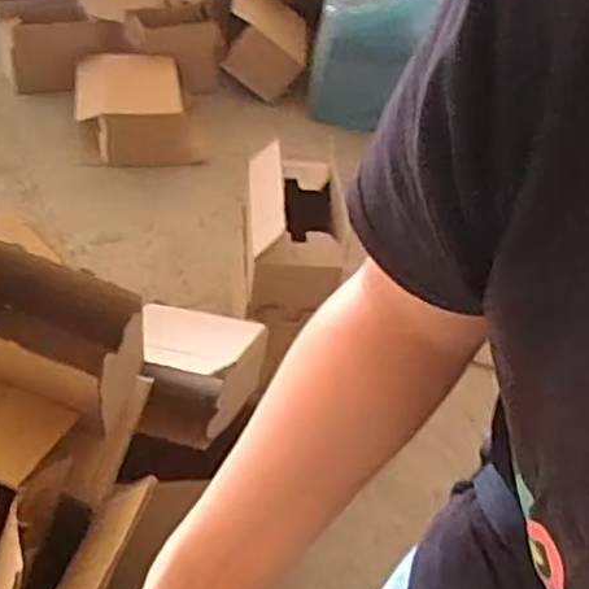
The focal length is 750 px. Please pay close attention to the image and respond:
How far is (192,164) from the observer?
1608 millimetres

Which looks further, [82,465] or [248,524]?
[82,465]

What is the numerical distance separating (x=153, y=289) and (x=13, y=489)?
764 millimetres

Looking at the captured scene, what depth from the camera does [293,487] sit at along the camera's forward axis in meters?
0.407

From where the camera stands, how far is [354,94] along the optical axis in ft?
5.503

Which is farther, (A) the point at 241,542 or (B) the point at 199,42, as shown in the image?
(B) the point at 199,42

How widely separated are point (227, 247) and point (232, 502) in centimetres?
109.0

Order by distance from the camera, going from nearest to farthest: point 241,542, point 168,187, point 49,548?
1. point 241,542
2. point 49,548
3. point 168,187

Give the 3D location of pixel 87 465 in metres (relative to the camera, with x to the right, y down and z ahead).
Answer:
(-0.208, 0.166, 0.761)

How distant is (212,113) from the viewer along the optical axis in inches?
63.90

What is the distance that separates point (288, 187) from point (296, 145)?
0.598 m

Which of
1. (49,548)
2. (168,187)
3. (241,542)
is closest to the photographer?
(241,542)

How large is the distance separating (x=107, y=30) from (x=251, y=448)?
4.898ft

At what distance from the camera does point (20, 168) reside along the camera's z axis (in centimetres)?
150.6

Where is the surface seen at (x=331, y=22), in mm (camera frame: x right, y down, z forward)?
(78, -596, 1596)

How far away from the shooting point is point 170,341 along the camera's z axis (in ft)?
3.015

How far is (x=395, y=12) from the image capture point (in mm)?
1532

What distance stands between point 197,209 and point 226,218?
64 millimetres

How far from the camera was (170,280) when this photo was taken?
4.608 feet

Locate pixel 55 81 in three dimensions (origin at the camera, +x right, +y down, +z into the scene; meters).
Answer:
(-0.555, -0.496, 1.667)

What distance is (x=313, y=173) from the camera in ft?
3.906

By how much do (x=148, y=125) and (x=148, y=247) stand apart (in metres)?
0.294
